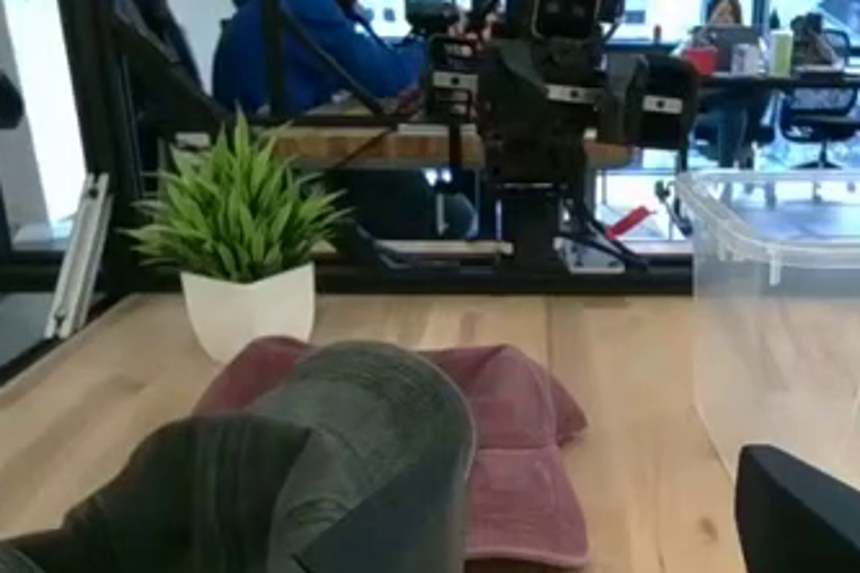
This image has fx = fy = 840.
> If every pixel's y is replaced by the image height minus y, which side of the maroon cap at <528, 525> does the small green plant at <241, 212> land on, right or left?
left
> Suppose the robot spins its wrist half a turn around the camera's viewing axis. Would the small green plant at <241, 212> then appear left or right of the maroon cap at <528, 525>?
right
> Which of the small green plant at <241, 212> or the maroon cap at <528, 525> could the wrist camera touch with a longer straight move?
the small green plant
